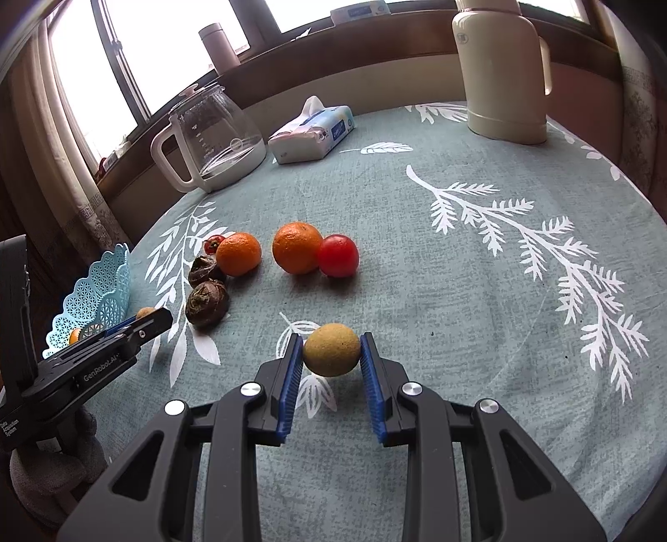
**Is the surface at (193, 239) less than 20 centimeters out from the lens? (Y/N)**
N

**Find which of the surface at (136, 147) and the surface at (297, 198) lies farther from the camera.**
the surface at (136, 147)

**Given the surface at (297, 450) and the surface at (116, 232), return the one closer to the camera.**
the surface at (297, 450)

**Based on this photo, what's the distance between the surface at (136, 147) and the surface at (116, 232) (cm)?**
37.1 centimeters

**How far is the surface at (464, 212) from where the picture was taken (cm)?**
17.6 centimeters

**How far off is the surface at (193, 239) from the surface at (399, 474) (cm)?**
33.6 centimeters

